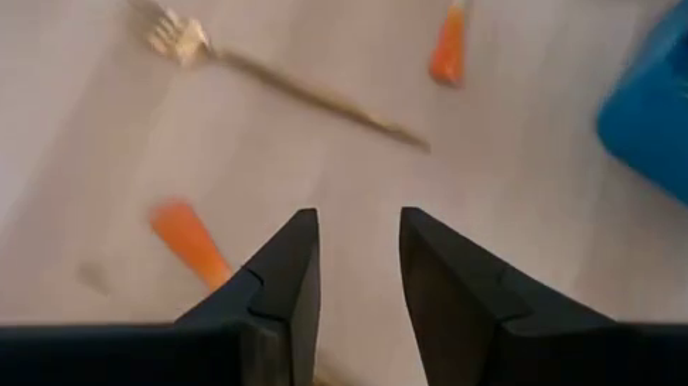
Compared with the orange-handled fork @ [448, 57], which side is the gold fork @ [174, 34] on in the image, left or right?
left
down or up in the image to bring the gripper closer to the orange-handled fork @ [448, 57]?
up
